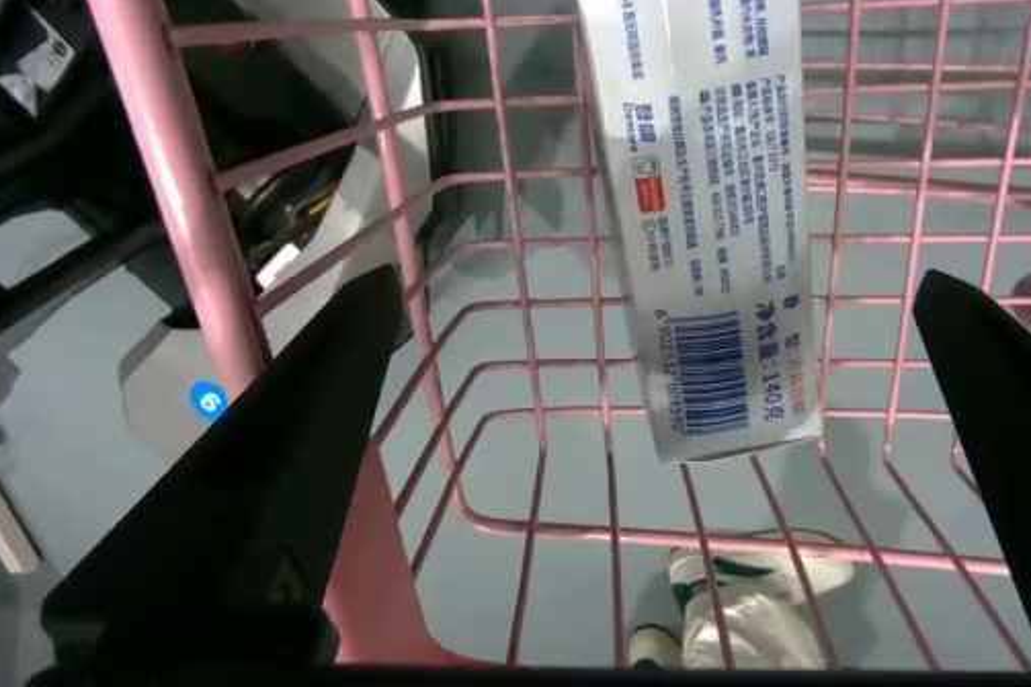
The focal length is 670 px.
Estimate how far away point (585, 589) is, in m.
1.121
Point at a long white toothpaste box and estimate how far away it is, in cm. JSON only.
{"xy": [689, 9], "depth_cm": 12.7}
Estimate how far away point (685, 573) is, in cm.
99.5
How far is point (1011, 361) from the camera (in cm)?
10.1
